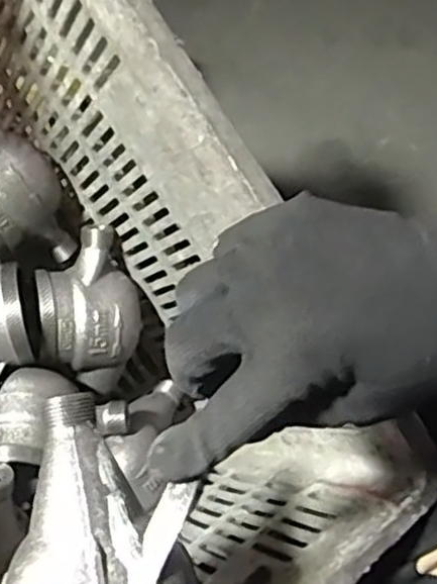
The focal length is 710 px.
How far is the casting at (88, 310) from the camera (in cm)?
56.7
